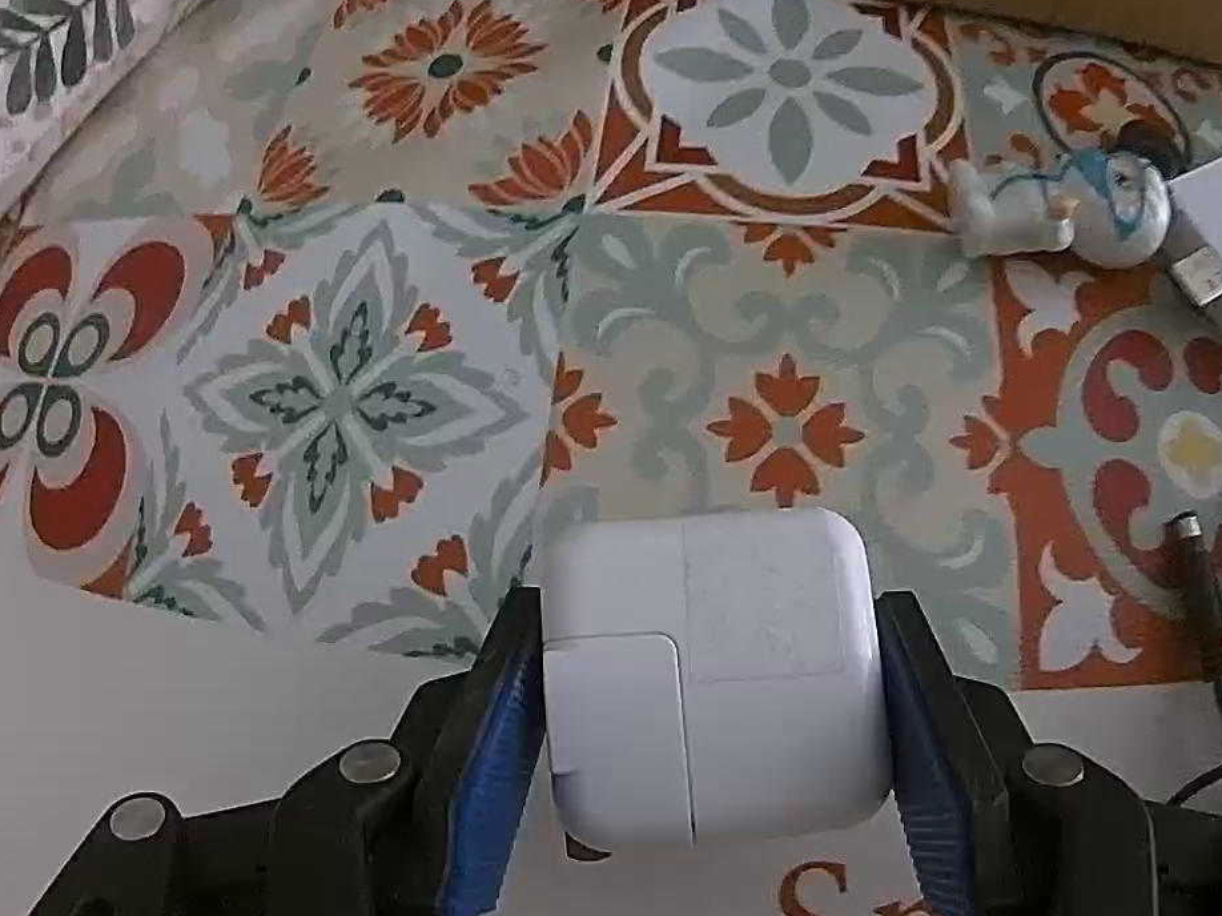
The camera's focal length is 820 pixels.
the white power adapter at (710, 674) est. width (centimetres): 4.2
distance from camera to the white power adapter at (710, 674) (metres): 0.096
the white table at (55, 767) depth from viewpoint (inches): 4.9
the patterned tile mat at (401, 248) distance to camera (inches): 7.0
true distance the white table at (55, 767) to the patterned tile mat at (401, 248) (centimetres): 14.8
